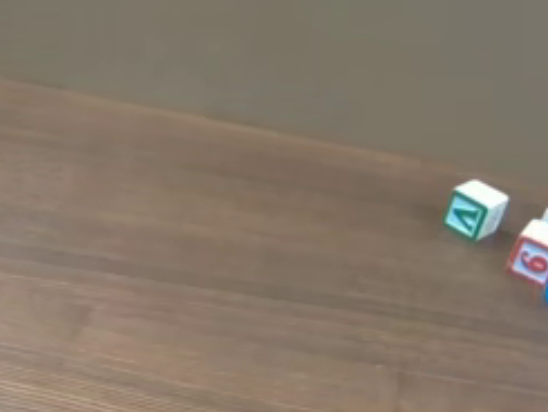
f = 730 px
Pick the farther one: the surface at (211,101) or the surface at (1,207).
The surface at (211,101).
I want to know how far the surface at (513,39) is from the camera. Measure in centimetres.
Approximately 59.0 centimetres.
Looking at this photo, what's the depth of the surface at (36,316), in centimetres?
Approximately 36.6 centimetres.
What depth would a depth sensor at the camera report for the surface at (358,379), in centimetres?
Approximately 37.7 centimetres.
